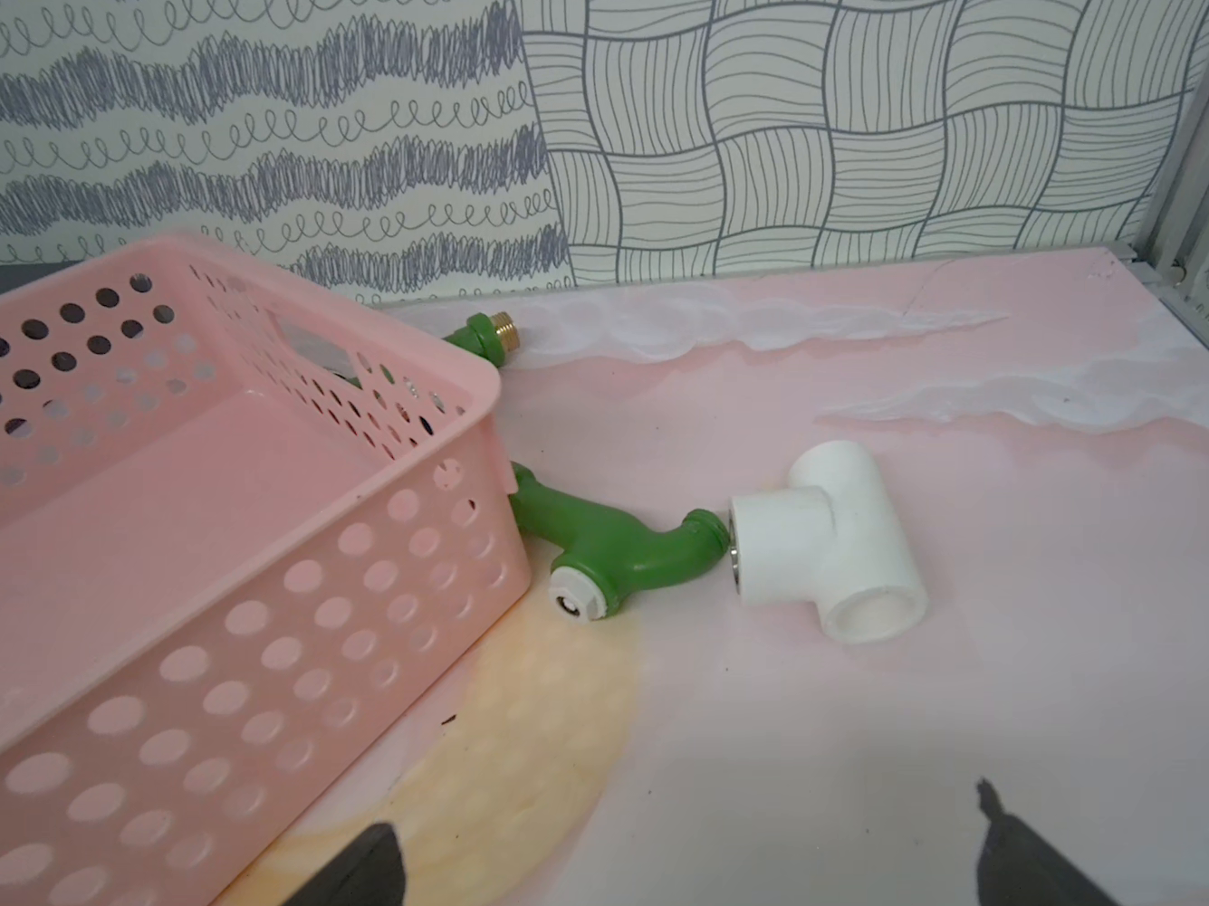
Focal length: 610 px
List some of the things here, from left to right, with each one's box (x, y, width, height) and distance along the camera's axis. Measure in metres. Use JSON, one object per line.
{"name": "green pipe fitting", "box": [446, 312, 73, 56], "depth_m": 0.341}
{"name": "green pipe fitting", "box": [511, 463, 219, 158], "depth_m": 0.220}
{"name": "white pipe tee fitting", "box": [731, 441, 196, 203], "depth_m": 0.201}

